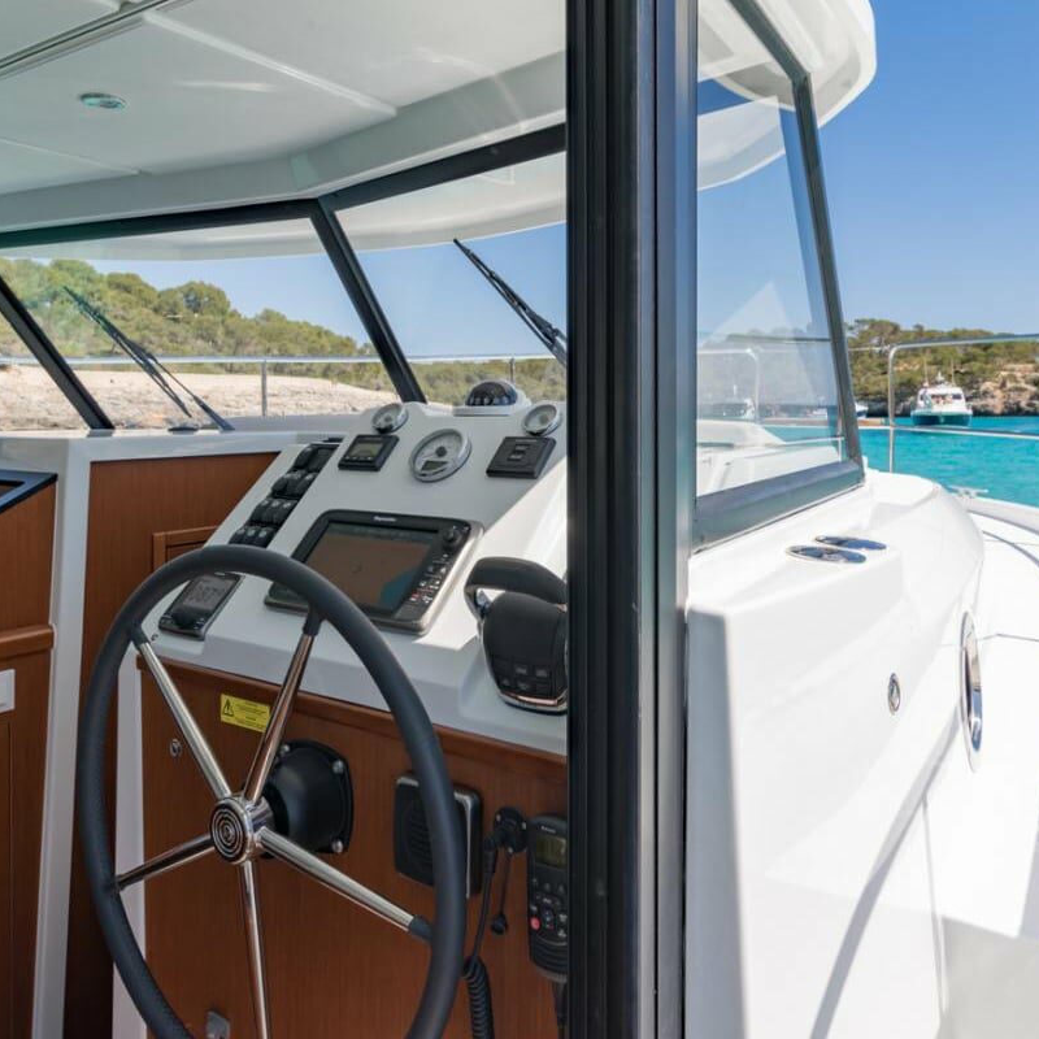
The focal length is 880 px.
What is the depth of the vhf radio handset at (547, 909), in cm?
88.5
